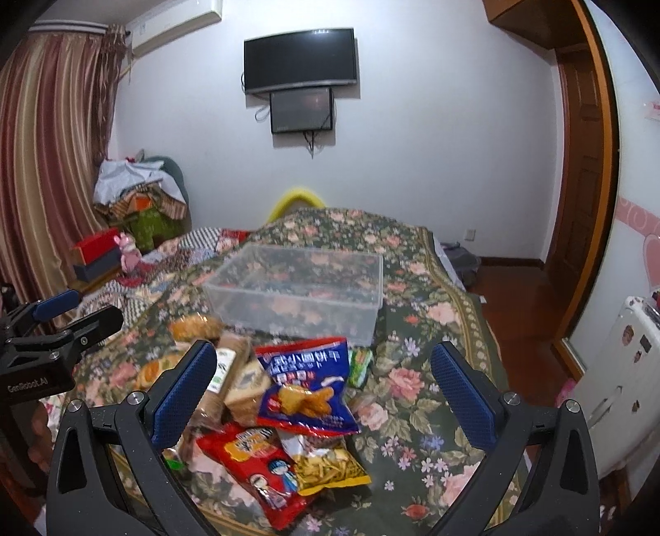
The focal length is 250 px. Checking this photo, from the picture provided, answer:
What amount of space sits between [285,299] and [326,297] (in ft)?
0.453

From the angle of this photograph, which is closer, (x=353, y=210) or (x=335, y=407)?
(x=335, y=407)

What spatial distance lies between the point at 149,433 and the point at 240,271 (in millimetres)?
404

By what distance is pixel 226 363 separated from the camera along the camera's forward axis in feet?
0.825

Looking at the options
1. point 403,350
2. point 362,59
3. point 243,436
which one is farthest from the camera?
point 362,59

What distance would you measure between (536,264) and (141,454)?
259.1 centimetres

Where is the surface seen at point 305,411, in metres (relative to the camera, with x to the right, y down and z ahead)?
(-0.013, 0.108, 0.181)

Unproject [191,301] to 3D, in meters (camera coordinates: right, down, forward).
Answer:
(-0.249, 0.052, 0.438)

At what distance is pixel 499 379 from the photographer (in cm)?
26.1

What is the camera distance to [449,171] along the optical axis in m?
1.490

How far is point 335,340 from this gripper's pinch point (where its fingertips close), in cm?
12.8

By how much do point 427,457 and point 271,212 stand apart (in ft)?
5.710

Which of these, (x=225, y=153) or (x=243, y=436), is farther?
(x=225, y=153)

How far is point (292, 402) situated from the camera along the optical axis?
18.1cm

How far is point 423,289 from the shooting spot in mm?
491

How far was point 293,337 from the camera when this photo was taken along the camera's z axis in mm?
360

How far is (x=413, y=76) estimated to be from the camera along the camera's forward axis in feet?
3.926

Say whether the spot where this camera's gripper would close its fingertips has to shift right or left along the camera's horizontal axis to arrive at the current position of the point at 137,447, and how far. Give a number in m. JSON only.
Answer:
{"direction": "left", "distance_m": 0.049}

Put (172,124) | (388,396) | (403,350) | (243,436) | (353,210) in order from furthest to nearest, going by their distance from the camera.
(172,124) → (353,210) → (403,350) → (388,396) → (243,436)

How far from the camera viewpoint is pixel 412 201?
1626 mm

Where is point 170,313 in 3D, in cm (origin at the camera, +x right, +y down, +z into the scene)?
(-28.5, 7.5, 41.6)

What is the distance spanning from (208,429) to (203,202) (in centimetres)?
185.0

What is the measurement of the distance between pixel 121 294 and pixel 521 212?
254.7 centimetres

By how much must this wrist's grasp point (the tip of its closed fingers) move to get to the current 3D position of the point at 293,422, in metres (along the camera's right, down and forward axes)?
(-0.024, 0.083, 0.050)

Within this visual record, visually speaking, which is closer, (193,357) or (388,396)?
(193,357)

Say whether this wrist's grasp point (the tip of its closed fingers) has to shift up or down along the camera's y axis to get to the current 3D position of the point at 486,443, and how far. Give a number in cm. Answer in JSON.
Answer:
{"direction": "down", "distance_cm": 1.7}

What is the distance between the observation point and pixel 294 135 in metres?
1.481
